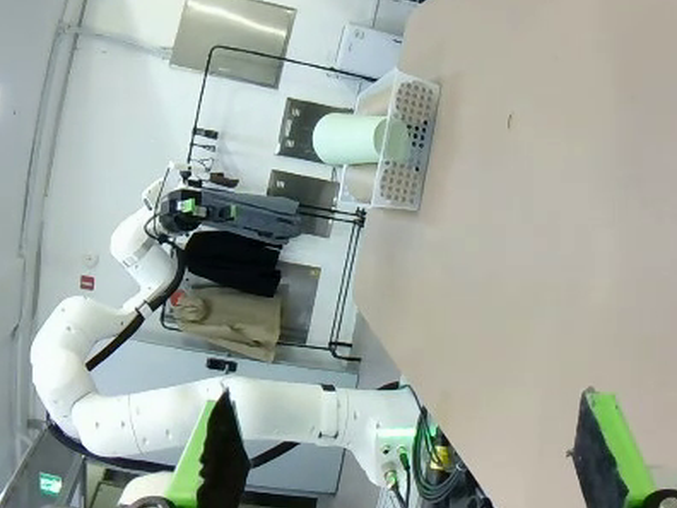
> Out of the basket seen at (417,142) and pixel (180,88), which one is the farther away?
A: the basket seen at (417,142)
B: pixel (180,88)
B
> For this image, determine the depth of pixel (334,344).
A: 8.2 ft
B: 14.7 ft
B
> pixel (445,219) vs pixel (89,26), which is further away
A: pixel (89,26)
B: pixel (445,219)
A
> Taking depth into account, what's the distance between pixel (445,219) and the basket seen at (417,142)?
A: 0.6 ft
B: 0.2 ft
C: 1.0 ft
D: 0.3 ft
A
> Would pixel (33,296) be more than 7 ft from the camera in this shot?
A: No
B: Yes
B
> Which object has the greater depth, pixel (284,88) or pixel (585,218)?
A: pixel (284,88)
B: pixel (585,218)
A
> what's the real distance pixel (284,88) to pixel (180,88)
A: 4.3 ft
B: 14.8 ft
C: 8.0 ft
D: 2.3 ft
D
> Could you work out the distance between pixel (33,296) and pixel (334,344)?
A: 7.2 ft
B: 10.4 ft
A
